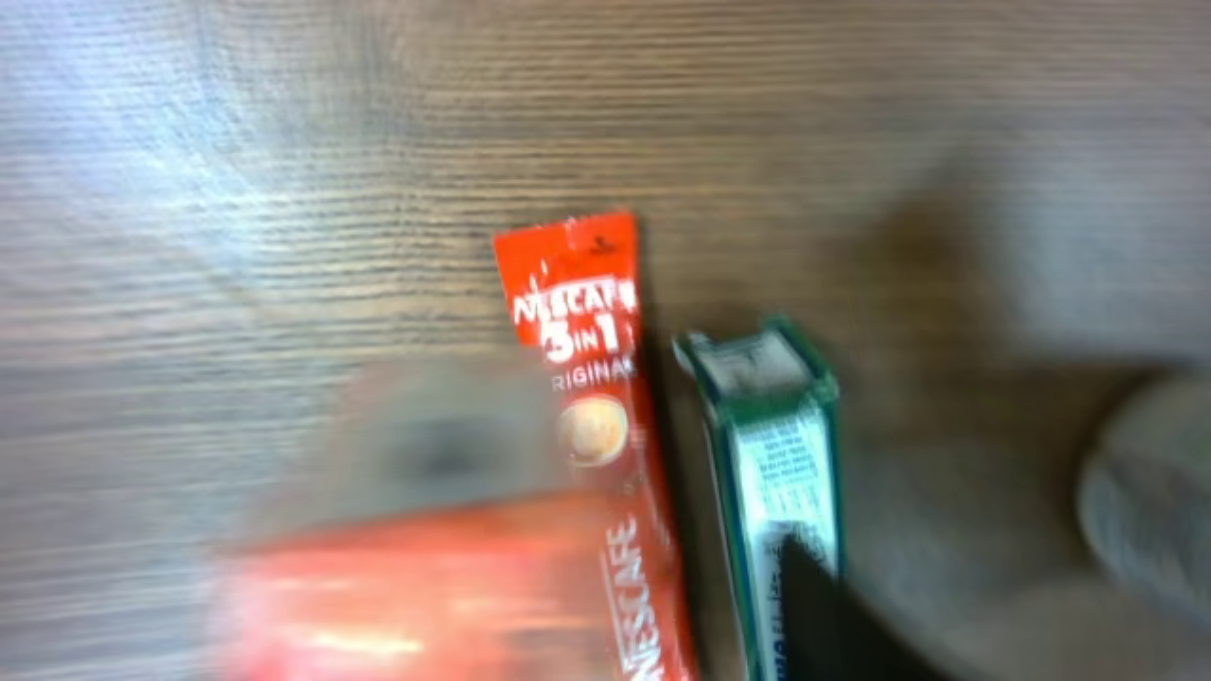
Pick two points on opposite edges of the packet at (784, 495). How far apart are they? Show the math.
Actual span ≈ 2.7 cm
Endpoints: (719, 511), (837, 484)
Span in the image = √((837 − 719)² + (511 − 484)²) = 121 px
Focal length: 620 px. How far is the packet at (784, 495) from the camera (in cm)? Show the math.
Depth = focal length × actual span / span in the image = 620 × 2.7 / 121 = 13.8 cm
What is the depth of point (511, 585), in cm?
16.4
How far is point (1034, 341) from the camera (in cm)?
16.2
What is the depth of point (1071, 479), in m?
0.172
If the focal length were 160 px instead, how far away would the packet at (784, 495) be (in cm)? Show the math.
Depth = focal length × actual span / span in the image = 160 × 2.7 / 121 = 3.6 cm
